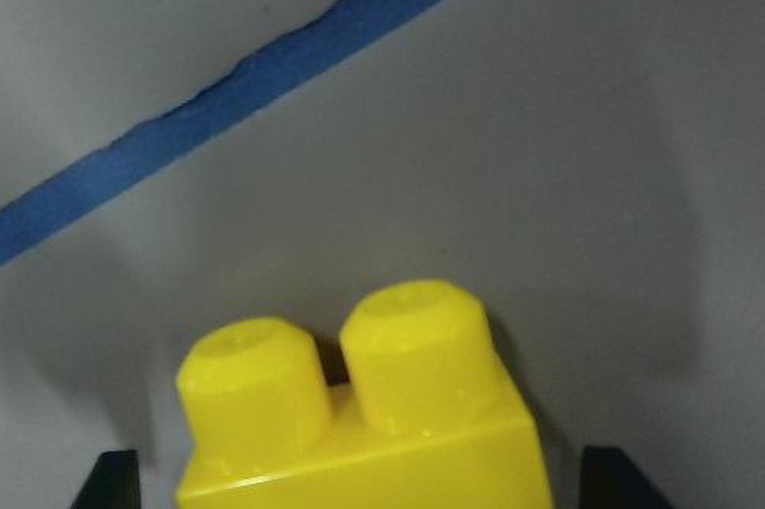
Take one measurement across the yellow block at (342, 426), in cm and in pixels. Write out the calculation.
True size ≈ 5.8 cm
Endpoints: (191, 426), (533, 426)
Size in pixels = 533 − 191 = 342 px
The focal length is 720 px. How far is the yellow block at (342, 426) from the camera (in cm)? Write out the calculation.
Depth = focal length × true size / size in pixels = 720 × 5.8 / 342 = 12.2 cm
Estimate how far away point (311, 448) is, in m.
0.123
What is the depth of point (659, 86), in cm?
13.8
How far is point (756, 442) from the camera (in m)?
0.151
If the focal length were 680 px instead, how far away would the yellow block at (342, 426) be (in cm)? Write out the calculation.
Depth = focal length × true size / size in pixels = 680 × 5.8 / 342 = 11.5 cm
